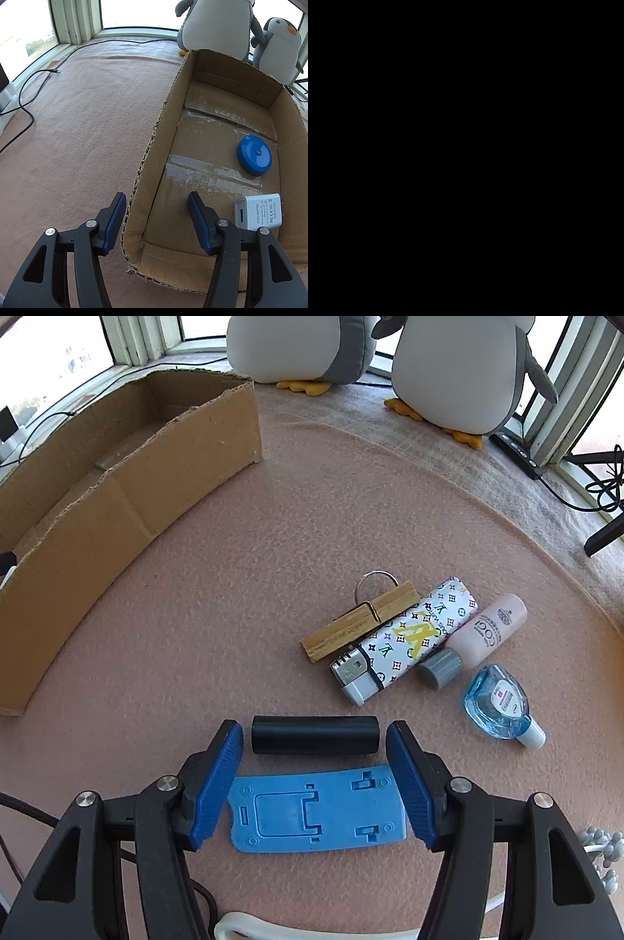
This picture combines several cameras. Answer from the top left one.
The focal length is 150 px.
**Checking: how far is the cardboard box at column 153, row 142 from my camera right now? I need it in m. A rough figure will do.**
Approx. 0.09 meters.

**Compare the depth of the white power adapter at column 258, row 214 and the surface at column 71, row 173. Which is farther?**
The surface at column 71, row 173.

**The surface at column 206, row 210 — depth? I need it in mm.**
Approx. 89 millimeters.

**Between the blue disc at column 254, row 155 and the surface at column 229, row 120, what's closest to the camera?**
The blue disc at column 254, row 155.

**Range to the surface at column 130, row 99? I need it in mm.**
Approx. 191 millimeters.

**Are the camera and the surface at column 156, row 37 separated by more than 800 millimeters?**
No.

